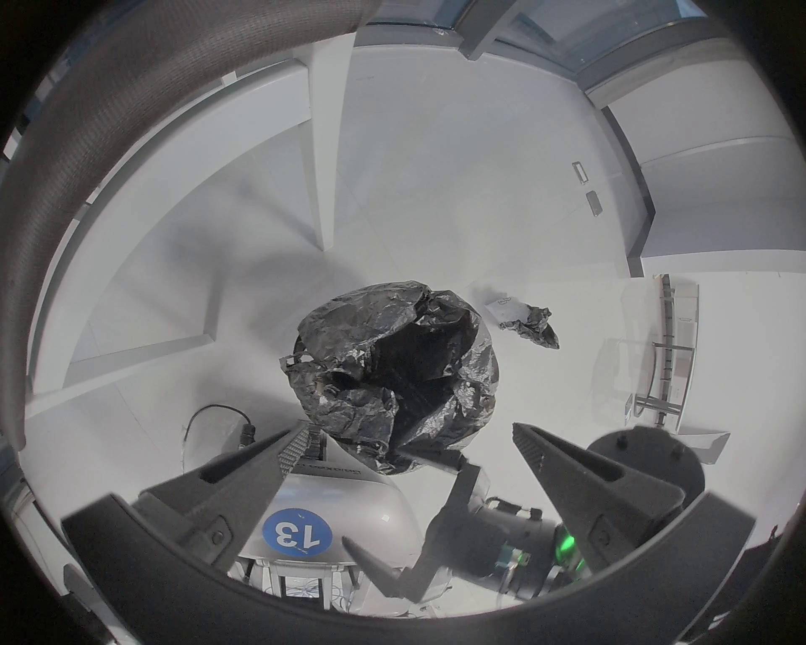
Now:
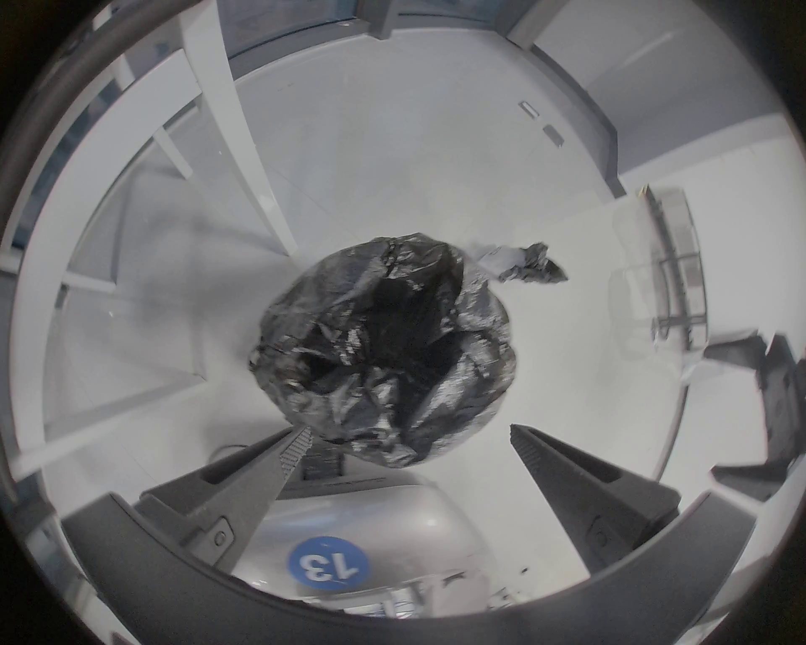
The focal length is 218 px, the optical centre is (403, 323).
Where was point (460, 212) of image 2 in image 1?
[486, 256]
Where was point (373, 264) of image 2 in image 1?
[408, 310]
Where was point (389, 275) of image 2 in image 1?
[417, 321]
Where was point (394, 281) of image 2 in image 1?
[419, 325]
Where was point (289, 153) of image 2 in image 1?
[349, 150]
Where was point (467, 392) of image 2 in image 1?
[446, 425]
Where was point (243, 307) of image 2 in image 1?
[268, 285]
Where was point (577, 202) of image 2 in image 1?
[592, 272]
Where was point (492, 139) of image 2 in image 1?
[536, 193]
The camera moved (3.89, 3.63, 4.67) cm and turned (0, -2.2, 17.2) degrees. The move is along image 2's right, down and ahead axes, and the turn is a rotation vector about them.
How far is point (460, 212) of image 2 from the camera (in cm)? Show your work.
Same point in image 1: (486, 256)
Lens distortion: too large to triangulate
Depth ~ 51.4 cm
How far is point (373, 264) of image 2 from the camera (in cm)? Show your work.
Same point in image 1: (408, 310)
Lens distortion: small
Corrected for the turn = (408, 310) rotated by (0, 2.2, -17.2) degrees = (412, 308)
Disparity in y = 308 - 264 = 44 px
Pixels from centre = 308 - 323 = -15 px
Depth = (focal length * move down - pixels from centre * move ahead) / disparity = (218 * 3.63 - (-15) * 4.67) / 44 = (791.34 - (-70.05)) / 44 = 861.39 / 44 = 19.6 cm
